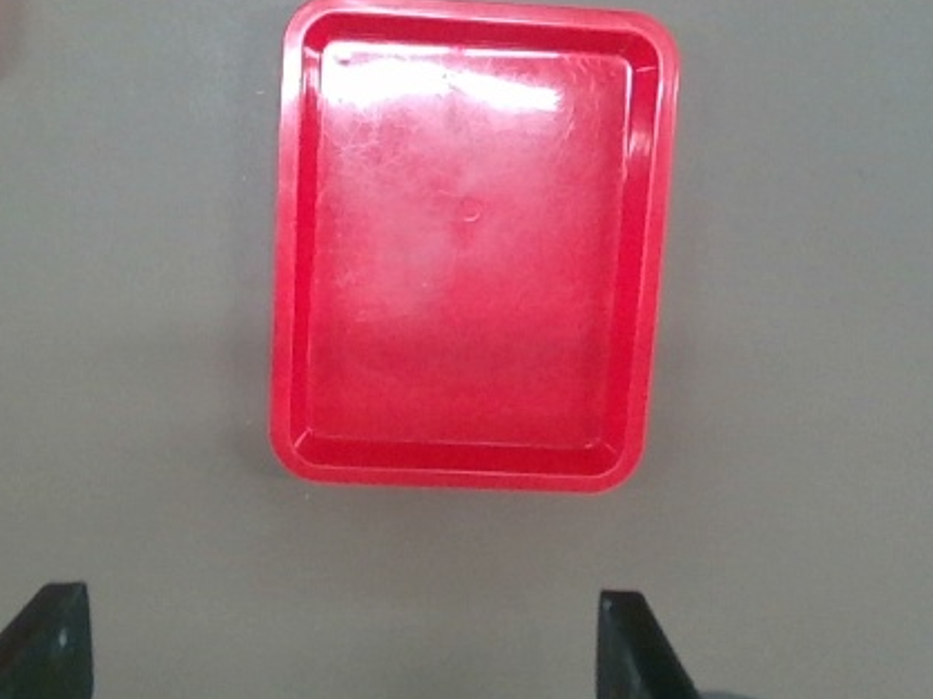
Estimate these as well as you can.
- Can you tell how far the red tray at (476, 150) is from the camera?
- The red tray at (476, 150) sits about 61 centimeters away.
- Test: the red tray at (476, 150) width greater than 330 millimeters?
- Nope
